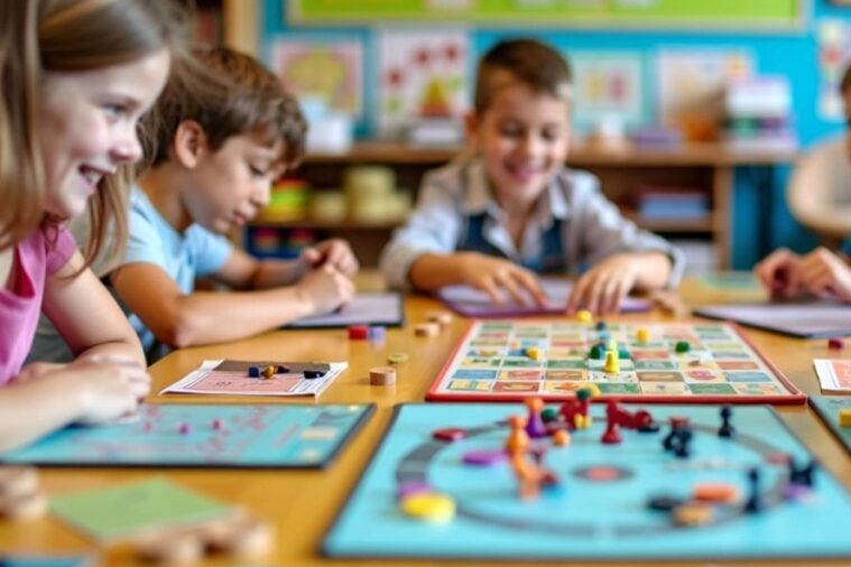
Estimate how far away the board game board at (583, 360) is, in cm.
121.2
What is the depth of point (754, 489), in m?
0.746
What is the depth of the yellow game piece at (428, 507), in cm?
72.1
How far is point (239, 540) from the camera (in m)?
0.672
